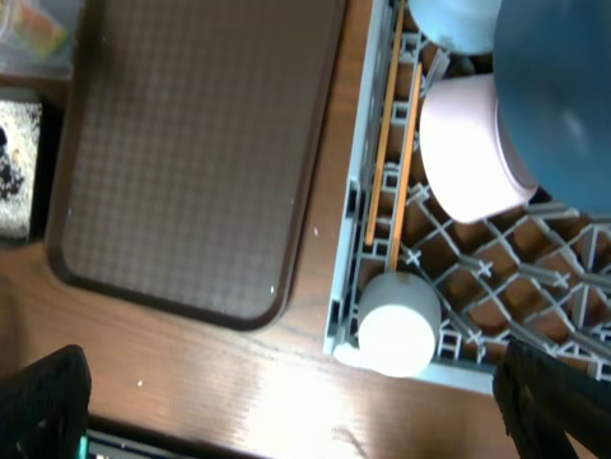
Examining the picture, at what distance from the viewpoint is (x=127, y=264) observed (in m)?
0.470

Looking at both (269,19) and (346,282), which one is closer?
(346,282)

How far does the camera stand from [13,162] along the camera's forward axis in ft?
1.625

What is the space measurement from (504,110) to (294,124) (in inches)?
8.46

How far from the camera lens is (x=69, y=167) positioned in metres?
0.478

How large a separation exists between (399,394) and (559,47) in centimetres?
32.8

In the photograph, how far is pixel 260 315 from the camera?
1.451ft

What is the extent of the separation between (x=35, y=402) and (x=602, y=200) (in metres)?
0.338

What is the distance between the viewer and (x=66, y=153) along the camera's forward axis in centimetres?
47.5

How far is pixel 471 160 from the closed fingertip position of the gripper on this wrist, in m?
0.246

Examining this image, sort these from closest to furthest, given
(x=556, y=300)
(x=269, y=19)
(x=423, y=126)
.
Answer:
(x=423, y=126) → (x=556, y=300) → (x=269, y=19)

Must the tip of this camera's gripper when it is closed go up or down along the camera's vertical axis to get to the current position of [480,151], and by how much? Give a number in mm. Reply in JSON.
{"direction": "up", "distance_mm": 88}

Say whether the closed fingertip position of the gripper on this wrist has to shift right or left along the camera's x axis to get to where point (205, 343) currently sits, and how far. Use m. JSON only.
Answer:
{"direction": "left", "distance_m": 0.107}

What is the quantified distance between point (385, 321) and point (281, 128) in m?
0.229

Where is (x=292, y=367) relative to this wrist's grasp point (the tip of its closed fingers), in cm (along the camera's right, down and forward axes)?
(-1.0, 11.3, 34.6)

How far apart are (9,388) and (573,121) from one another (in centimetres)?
30.6

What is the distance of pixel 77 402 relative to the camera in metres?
0.088

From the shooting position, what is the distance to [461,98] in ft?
0.984

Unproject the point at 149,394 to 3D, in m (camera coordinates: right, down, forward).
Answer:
(-0.181, 0.191, 0.470)

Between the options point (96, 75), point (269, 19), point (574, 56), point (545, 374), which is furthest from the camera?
point (96, 75)

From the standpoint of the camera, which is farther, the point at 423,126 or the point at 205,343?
the point at 205,343

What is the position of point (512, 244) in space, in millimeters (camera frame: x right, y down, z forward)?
(193, 14, 394)

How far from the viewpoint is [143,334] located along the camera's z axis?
0.471 m

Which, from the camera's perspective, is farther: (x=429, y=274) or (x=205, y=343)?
(x=205, y=343)

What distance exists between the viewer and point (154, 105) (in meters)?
0.463

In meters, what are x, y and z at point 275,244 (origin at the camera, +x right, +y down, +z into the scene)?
(-0.032, 0.016, 0.439)

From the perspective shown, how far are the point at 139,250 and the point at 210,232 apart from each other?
90 millimetres
